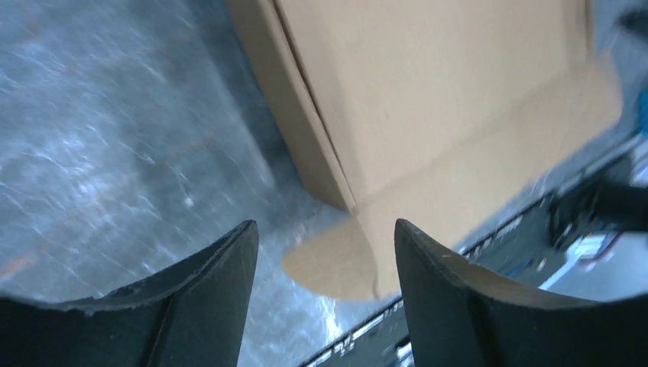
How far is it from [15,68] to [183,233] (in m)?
0.113

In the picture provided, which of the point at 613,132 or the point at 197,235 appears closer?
the point at 197,235

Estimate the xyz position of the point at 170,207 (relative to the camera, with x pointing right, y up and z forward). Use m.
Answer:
(-0.095, -0.014, 0.196)

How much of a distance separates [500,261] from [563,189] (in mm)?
138

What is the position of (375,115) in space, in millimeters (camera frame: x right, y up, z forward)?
(25, 38, 180)

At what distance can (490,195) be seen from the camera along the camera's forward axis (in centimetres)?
23.0

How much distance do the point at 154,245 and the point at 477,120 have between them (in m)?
0.220

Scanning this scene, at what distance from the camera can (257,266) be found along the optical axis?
0.230 m

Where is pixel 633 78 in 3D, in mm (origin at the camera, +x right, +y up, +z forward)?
(413, 144, 446)

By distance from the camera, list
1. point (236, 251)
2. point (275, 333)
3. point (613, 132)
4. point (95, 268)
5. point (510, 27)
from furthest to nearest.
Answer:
1. point (613, 132)
2. point (275, 333)
3. point (510, 27)
4. point (95, 268)
5. point (236, 251)

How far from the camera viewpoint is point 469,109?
0.215m

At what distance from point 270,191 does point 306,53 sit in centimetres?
10.1

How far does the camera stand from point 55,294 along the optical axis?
6.94 inches

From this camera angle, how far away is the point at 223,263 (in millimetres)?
100

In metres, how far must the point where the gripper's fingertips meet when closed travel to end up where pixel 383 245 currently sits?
0.058

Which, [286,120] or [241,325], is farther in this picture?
[286,120]

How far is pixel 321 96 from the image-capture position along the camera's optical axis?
163mm

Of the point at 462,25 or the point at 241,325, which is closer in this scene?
the point at 241,325

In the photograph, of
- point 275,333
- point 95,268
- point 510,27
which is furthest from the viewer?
point 275,333

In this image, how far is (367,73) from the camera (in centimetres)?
17.3

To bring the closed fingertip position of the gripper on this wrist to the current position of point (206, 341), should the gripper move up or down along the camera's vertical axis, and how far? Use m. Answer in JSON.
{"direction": "down", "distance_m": 0.023}

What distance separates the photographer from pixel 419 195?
20.4cm

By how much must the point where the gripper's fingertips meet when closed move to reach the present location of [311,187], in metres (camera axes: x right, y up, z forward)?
(-0.010, 0.016, 0.068)

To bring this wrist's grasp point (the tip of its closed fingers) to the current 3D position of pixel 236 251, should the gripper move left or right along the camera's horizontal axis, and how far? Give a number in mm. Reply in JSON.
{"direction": "left", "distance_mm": 30}

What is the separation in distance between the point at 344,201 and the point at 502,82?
14.4 centimetres

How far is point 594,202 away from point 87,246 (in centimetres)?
53.5

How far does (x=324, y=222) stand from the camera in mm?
250
